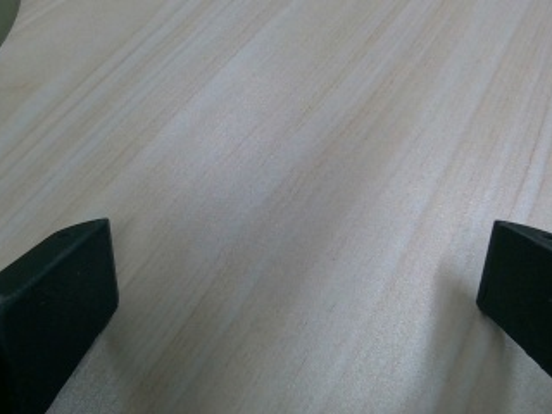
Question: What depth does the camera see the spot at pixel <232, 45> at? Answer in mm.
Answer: 138 millimeters

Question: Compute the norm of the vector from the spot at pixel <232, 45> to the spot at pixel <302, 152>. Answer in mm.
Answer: 54 millimeters

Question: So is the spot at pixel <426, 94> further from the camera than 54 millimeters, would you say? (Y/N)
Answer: Y

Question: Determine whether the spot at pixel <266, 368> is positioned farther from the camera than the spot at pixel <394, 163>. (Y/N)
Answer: N

